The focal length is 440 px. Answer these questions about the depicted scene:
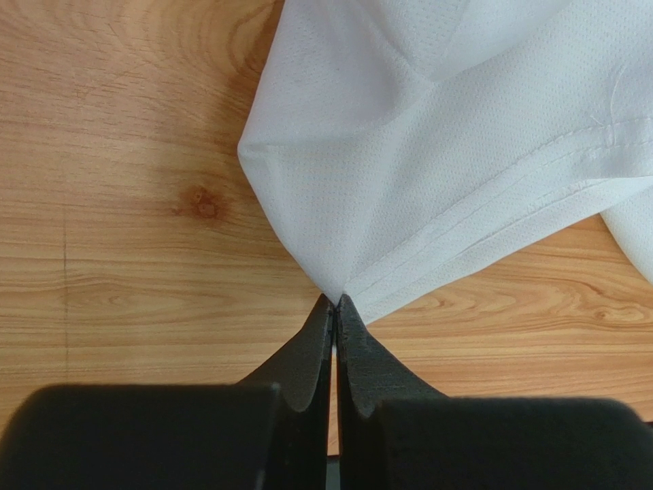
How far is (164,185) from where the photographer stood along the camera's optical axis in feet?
0.442

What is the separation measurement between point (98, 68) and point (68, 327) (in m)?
0.082

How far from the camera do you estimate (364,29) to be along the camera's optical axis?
12.3 centimetres

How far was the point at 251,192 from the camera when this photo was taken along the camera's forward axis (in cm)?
14.2

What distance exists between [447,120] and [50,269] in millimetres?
133

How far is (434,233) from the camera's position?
154 millimetres

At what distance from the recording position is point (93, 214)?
133 mm

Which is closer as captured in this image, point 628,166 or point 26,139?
point 26,139

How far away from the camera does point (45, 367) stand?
5.89 inches

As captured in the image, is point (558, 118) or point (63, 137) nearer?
point (63, 137)

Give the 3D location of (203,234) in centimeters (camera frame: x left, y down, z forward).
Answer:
(4.0, -0.3, 14.4)

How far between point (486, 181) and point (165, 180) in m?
0.105

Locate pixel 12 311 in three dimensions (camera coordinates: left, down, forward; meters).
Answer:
(0.099, 0.021, 0.139)

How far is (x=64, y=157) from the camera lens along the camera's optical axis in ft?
0.411

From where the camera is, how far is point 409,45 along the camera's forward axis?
0.123 meters

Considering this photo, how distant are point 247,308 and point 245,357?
2.1cm

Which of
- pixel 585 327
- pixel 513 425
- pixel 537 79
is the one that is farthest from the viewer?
pixel 585 327

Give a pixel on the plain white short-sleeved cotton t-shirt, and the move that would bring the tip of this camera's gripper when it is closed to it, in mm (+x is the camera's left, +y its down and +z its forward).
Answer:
(510, 132), offset (-59, -58, -2)
